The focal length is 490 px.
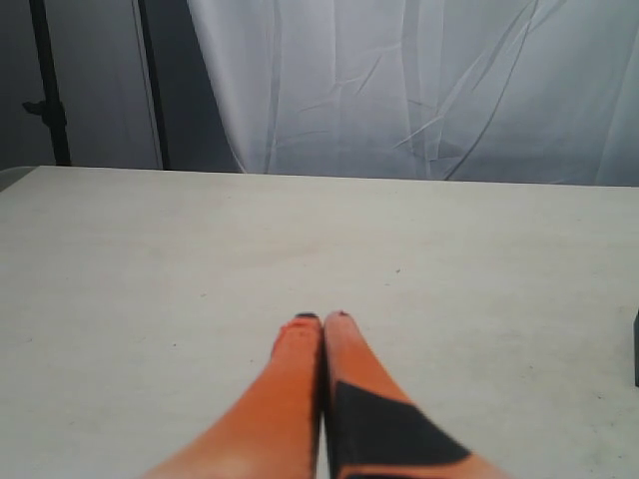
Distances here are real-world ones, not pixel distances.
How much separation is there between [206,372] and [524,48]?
59.6 cm

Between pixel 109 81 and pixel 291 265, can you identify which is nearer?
pixel 291 265

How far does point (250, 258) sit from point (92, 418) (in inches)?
8.36

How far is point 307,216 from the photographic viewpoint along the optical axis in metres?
0.59

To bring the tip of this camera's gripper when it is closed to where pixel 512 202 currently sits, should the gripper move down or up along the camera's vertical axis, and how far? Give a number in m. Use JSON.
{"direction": "up", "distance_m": 0.051}

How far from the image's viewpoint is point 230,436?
0.07m

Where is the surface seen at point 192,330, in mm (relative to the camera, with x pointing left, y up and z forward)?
(104, -94, 408)

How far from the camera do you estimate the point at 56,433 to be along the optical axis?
32.0 cm

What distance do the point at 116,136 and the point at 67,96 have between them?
117 millimetres

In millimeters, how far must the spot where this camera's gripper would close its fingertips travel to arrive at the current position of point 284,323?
304

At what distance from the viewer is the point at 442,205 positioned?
62.3 centimetres

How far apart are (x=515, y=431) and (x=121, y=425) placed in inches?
10.24

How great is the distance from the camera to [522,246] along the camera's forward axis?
537 millimetres

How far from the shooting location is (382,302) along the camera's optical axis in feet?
1.46

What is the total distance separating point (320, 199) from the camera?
0.63 m

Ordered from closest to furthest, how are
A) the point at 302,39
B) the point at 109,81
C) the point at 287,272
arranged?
the point at 287,272 < the point at 302,39 < the point at 109,81

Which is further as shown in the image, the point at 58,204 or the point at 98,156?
the point at 98,156

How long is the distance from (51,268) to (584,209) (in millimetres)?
614

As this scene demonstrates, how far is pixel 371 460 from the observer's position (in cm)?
6.3

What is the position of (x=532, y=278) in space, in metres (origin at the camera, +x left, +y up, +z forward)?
(-0.210, -0.060, 0.484)

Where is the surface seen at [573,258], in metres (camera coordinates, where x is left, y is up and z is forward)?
(-0.267, -0.044, 0.519)

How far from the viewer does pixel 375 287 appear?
0.47 metres

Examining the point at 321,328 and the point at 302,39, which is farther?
the point at 302,39

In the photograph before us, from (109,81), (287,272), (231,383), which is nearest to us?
(231,383)

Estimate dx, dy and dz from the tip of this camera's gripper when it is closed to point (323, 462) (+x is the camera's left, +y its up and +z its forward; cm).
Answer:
(-0.2, -11.6, 17.9)

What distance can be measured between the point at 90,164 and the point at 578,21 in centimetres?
94.8

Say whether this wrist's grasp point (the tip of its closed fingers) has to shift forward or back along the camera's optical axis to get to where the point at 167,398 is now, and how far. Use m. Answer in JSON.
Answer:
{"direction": "forward", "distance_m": 0.226}
